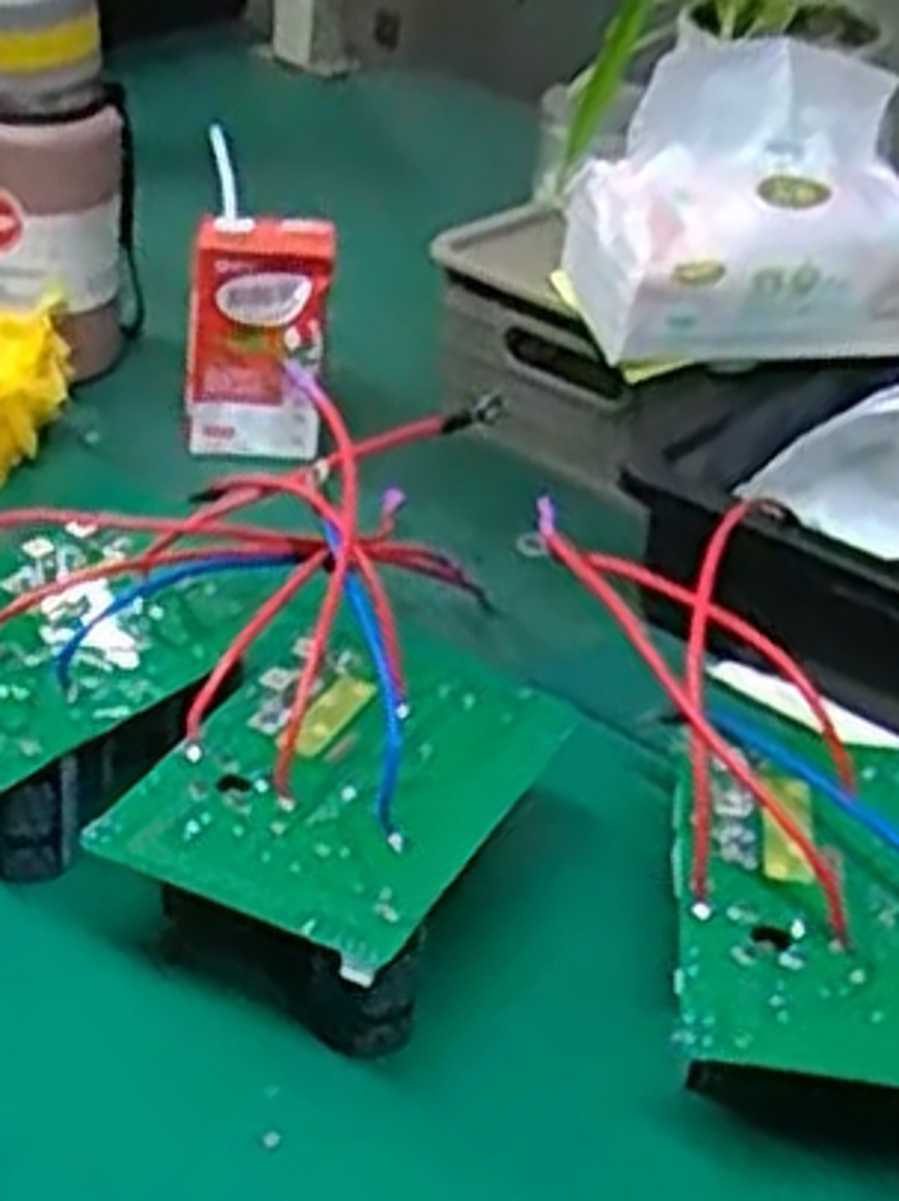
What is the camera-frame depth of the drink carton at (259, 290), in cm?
90.7
